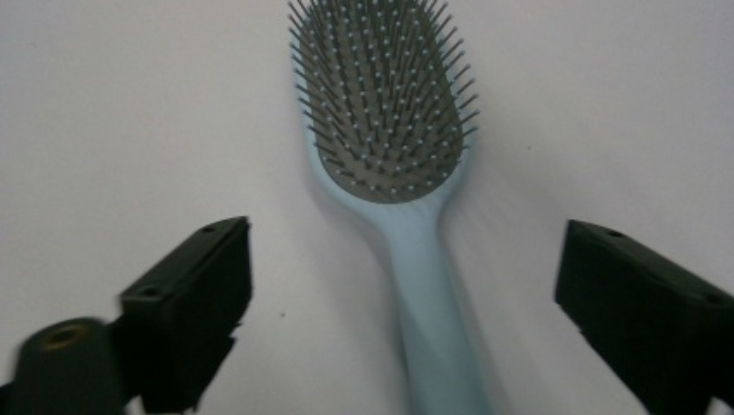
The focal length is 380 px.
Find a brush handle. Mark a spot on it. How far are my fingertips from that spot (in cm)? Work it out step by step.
Where the fingertips would meet: pixel (396, 229), depth ≈ 11.2 cm
Brush handle: pixel (447, 388), depth ≈ 14.4 cm
Forward = object depth - fingertip depth = 14.4 - 11.2 = 3.2 cm
Right of the fingertips ≈ 2.2 cm
Down from the fingertips ≈ 6.3 cm
Straight-line distance = sqrt(forward^2 + right^2 + down^2) = sqrt(3.2^2 + 2.2^2 + 6.3^2) = 7.4 cm
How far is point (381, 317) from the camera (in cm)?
15.9
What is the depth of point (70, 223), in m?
0.17
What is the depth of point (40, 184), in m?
0.18
